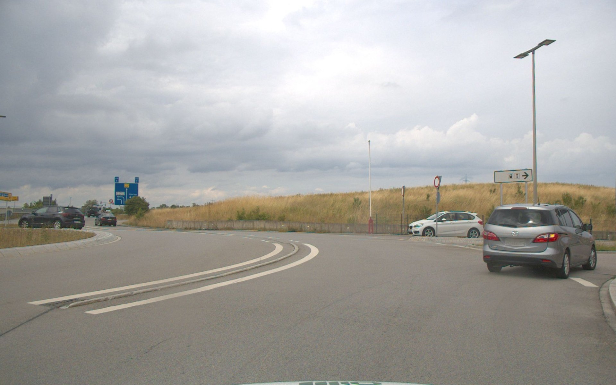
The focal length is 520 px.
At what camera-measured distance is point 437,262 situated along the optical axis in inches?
573

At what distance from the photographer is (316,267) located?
41.6 ft

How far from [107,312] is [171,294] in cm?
169

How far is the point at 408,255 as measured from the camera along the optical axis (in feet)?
56.0

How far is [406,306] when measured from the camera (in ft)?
25.9

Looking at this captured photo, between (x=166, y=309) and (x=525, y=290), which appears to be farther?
(x=525, y=290)

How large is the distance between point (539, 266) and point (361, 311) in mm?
5252

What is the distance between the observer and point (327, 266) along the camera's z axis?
42.5 ft

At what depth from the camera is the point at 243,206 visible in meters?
49.0

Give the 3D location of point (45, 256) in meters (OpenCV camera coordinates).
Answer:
(-7.48, 1.79, 14.46)

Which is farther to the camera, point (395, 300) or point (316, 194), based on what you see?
point (316, 194)

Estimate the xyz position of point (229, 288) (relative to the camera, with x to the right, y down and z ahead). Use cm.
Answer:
(-149, 169, 925)

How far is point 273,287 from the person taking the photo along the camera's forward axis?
9575 mm

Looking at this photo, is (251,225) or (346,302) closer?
(346,302)

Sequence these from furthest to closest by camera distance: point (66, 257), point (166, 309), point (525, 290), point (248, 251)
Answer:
point (248, 251) > point (66, 257) > point (525, 290) > point (166, 309)

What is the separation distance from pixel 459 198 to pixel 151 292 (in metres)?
44.8

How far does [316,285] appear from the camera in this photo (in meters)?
9.80

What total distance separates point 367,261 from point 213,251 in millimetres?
5397

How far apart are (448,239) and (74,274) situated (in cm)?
1954

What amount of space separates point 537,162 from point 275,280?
15379mm

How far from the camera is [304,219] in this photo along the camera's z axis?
40993mm

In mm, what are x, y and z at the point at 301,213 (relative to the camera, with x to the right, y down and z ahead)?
(-999, 2008, 45073)

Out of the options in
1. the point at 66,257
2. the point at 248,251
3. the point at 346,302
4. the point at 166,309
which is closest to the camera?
the point at 166,309
